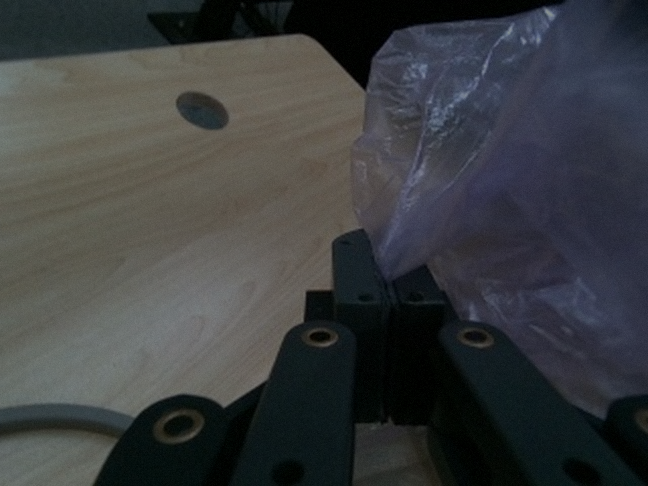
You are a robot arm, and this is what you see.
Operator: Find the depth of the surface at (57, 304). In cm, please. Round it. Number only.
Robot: 26
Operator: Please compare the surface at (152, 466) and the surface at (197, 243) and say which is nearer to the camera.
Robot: surface at (152, 466)
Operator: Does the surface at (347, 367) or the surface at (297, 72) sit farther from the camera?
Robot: surface at (297, 72)
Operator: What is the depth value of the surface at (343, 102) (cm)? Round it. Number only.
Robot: 54
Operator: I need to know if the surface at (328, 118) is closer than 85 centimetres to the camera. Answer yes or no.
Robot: yes
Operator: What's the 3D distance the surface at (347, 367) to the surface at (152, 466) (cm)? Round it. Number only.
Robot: 3
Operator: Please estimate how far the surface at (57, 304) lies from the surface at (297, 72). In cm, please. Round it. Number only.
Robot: 38
